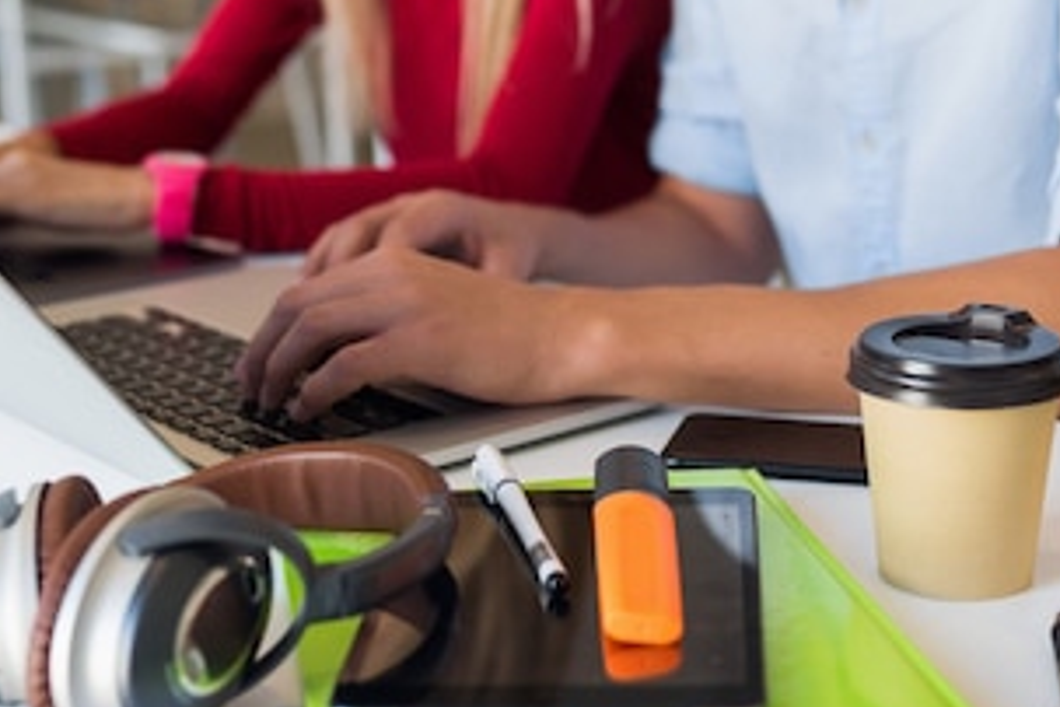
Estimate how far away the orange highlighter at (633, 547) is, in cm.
65.5
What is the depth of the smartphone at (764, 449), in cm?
86.4
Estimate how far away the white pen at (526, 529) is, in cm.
71.5
